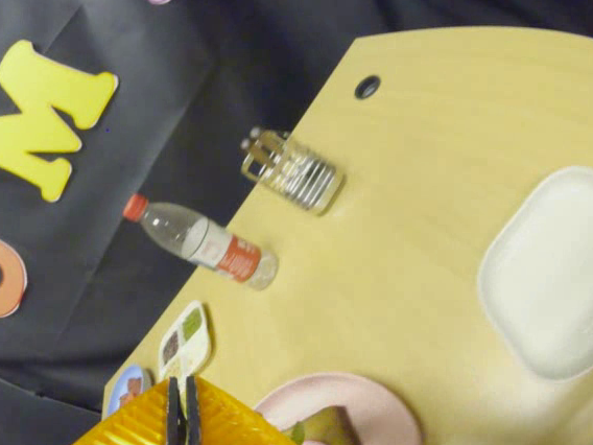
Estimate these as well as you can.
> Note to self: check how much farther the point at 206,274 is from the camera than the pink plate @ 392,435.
Close to 495 millimetres.
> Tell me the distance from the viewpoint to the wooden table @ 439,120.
365 millimetres.
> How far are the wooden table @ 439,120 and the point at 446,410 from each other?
~341 millimetres
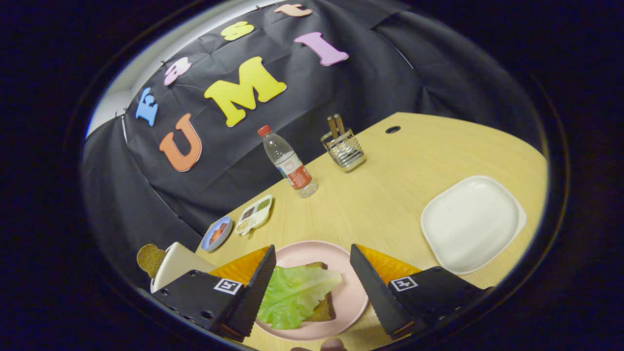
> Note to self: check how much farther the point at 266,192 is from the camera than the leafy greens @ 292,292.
Close to 528 millimetres.
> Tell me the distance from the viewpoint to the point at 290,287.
158 millimetres.
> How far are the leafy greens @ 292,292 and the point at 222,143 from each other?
~784 millimetres
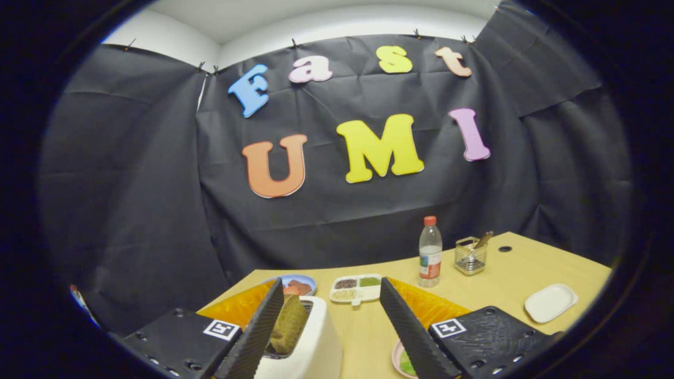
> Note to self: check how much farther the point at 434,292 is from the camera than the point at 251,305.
Close to 324 millimetres.
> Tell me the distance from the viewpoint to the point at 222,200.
840 millimetres.
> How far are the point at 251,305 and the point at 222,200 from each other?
~896 millimetres
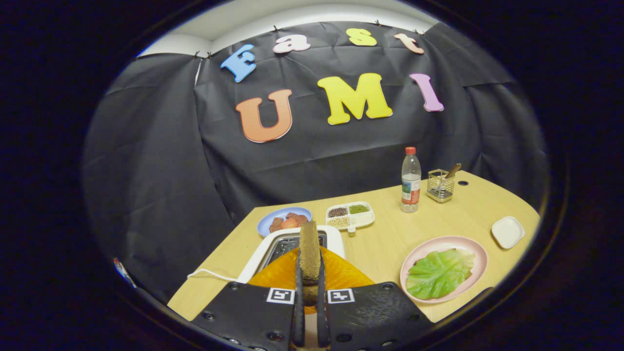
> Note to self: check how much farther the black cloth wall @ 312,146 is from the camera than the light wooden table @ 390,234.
Close to 406 millimetres.
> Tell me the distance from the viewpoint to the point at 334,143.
773 millimetres.
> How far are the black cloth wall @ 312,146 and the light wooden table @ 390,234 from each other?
~588 millimetres
